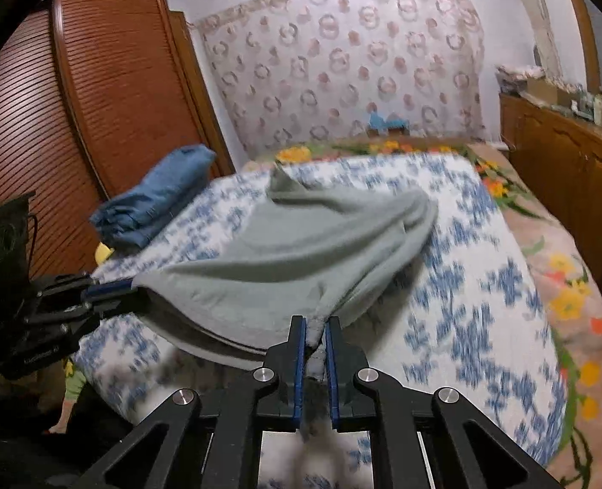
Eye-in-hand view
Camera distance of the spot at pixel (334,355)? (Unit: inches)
3.7
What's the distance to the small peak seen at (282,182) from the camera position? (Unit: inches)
16.2
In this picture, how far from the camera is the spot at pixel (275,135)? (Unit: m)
2.244
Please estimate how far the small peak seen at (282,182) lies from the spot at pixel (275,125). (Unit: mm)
2031
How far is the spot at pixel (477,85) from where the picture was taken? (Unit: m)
1.420
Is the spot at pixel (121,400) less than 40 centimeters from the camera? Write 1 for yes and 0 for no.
1
